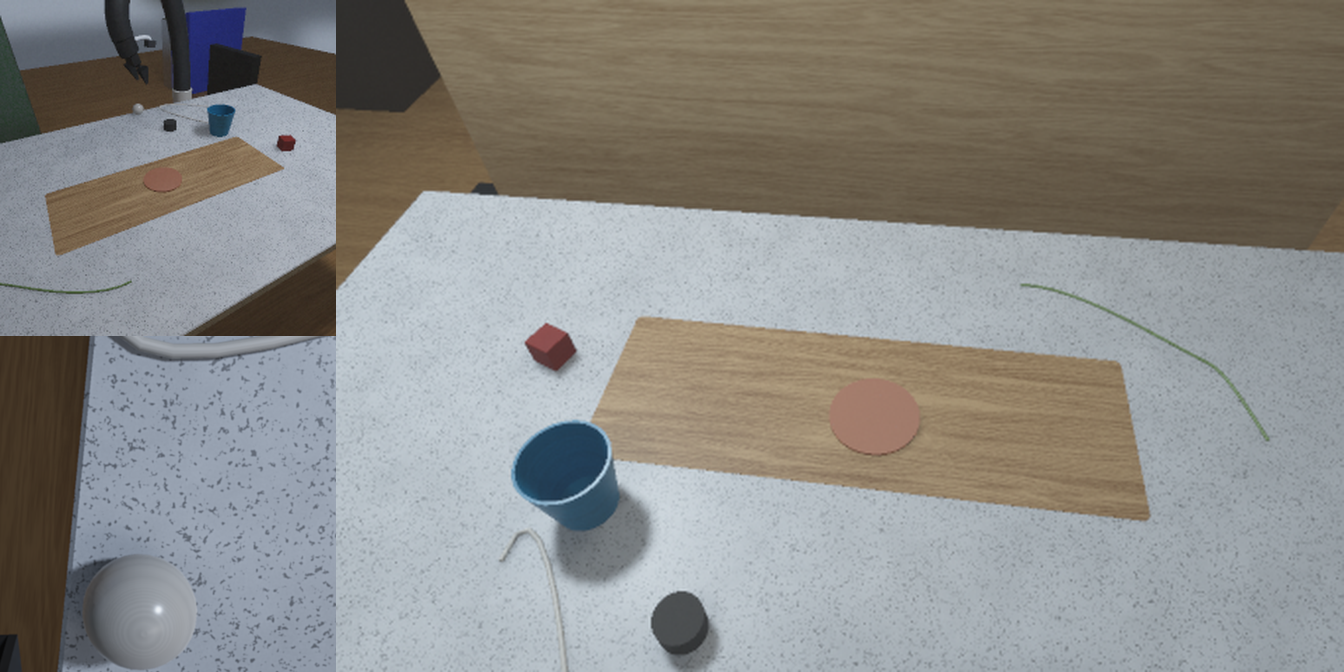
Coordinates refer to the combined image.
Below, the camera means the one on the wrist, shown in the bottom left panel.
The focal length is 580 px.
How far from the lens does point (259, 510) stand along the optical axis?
0.24 metres

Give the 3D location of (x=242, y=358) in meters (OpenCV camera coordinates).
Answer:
(0.029, -0.056, 0.228)

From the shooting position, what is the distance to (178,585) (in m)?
0.21

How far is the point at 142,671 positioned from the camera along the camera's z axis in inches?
9.69

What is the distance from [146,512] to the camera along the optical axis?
0.23m

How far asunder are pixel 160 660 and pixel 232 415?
9.8 cm

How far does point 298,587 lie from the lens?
0.25 m

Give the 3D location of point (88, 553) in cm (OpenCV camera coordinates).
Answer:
(-3.2, 2.0, 23.4)

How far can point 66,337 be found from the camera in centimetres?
88.8

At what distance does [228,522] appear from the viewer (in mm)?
239

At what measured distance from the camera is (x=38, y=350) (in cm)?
88.6

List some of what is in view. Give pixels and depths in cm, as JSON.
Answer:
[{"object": "ball", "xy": [139, 612], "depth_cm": 19.7}]
